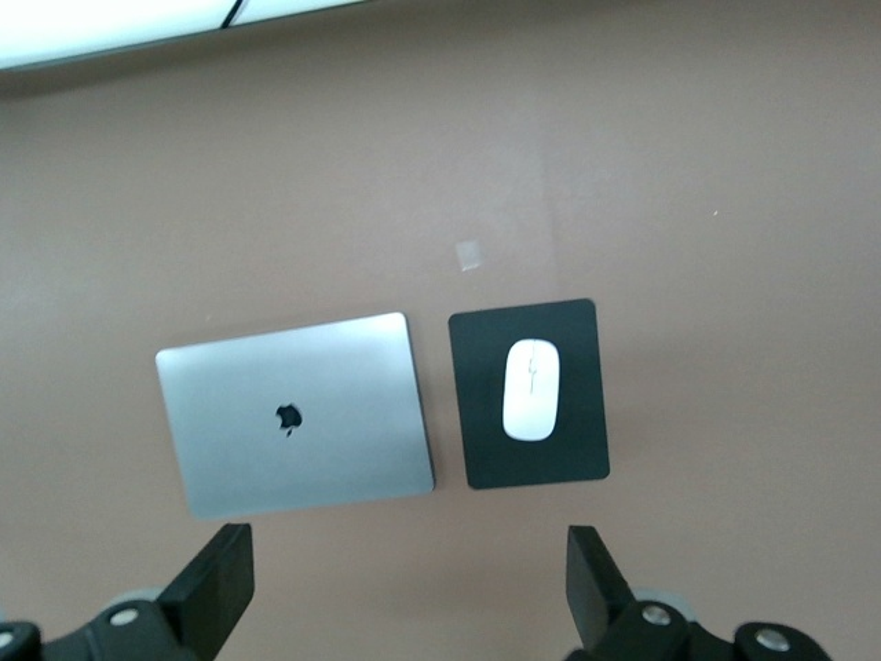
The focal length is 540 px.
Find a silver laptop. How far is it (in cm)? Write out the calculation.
Location: (300, 416)
Edges: (174, 440), (419, 401)
Size in pixels = √((419 − 174)² + (440 − 401)²) = 248 px
Actual size ≈ 30.0 cm
Distance from the camera = focal length × actual size ÷ size in pixels = 540 × 30.0 ÷ 248 = 65.3 cm
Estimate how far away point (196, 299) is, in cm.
62.2
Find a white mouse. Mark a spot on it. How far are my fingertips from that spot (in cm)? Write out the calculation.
Where the fingertips would meet: pixel (411, 538), depth ≈ 16.4 cm
White mouse: pixel (533, 358), depth ≈ 57.8 cm
Ahead = object depth − fingertip depth = 57.8 − 16.4 = 41.4 cm
Right of the fingertips ≈ 10.6 cm
Down from the fingertips ≈ -3.8 cm
Total distance = √(ahead² + right² + down²) = √(41.4² + 10.6² + (-3.8)²) = 42.9 cm
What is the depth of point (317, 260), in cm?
60.4
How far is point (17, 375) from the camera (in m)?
0.653
